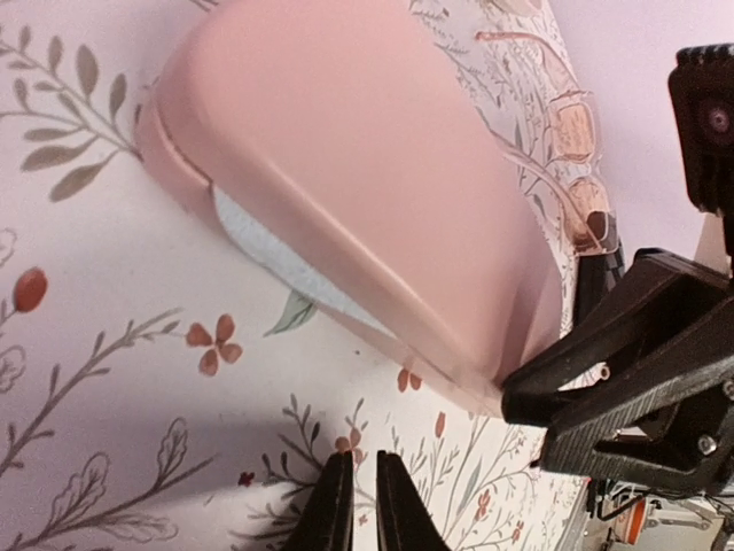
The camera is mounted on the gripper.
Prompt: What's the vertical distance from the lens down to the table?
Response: about 0.075 m

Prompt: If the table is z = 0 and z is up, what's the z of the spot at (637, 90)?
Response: about 0.092 m

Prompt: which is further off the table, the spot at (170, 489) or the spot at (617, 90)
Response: the spot at (617, 90)

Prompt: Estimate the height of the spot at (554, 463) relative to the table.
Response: about 0.050 m

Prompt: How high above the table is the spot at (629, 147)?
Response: about 0.054 m

